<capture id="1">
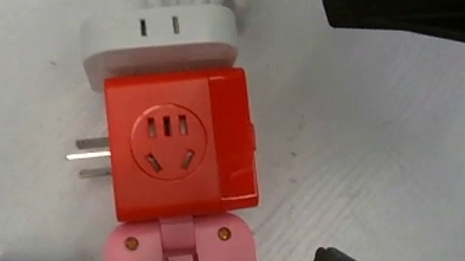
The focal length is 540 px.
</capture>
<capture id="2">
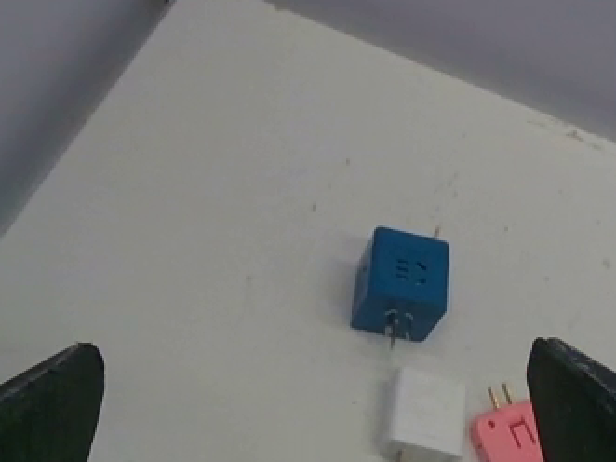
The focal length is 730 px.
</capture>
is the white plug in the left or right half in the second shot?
right
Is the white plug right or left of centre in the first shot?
left
